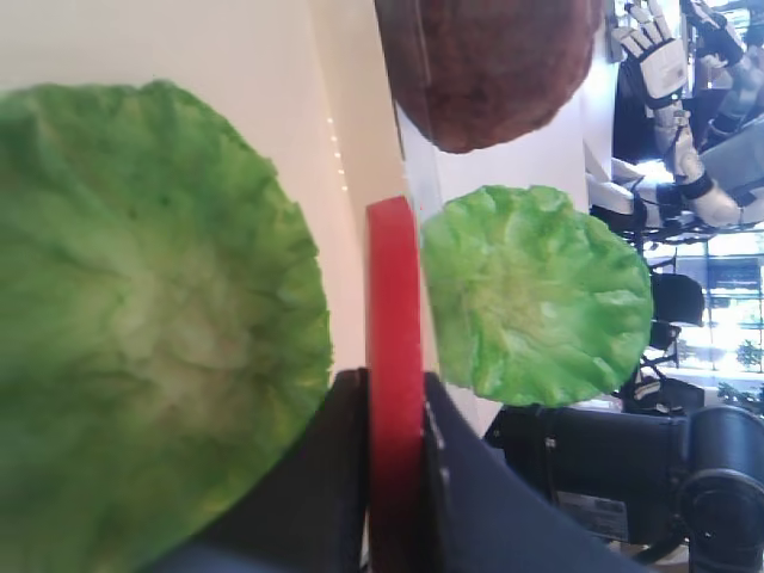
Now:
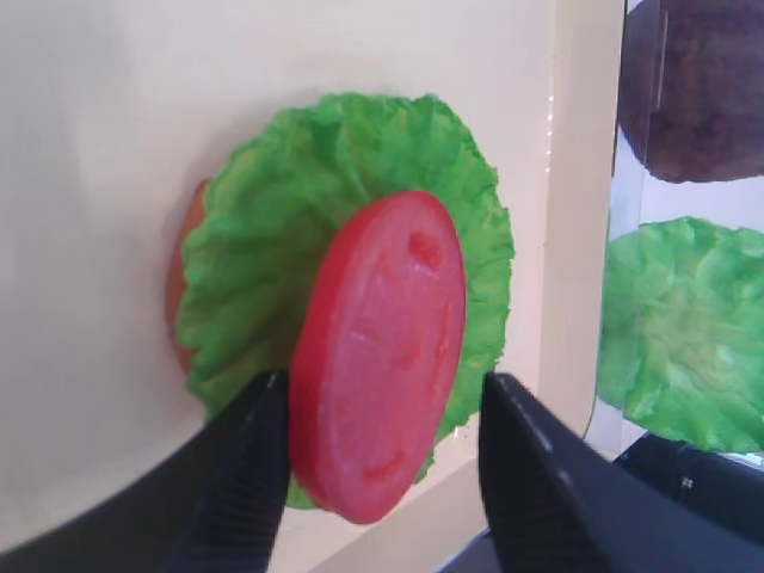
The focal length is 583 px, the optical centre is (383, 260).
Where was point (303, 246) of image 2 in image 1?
[23, 288]
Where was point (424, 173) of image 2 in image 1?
[182, 175]
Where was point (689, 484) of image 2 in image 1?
[552, 443]
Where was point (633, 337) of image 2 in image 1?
[465, 314]
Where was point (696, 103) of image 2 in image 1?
[462, 71]
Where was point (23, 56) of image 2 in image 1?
out of view
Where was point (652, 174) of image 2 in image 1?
[442, 150]
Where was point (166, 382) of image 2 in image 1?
out of view
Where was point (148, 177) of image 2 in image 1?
out of view
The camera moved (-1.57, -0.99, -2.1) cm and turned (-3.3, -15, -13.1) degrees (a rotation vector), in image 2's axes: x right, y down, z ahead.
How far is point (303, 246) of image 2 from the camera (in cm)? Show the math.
Same point in image 1: (23, 288)
Lens distortion: small
Corrected for the turn = (23, 288) rotated by (3.3, 15, 13.1) degrees = (213, 196)
Shift in x = 213 - 303 = -90 px
Pixels from centre = 213 - 383 = -170 px
Depth = (focal length * move right - pixels from centre * move ahead) / shift = (583 * (-1.57) - (-170) * (-2.1)) / (-90) = (-915.31 - 357) / (-90) = -1272.31 / (-90) = 14.1 cm
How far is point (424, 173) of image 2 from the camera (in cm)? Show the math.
Same point in image 1: (182, 175)
Lens distortion: small
Corrected for the turn = (182, 175) rotated by (3.3, 15, 13.1) degrees = (366, 121)
Shift in x = 366 - 424 = -58 px
Pixels from centre = 366 - 383 = -17 px
Depth = (focal length * move right - pixels from centre * move ahead) / shift = (583 * (-1.57) - (-17) * (-2.1)) / (-58) = (-915.31 - 35.7) / (-58) = -951.01 / (-58) = 16.4 cm
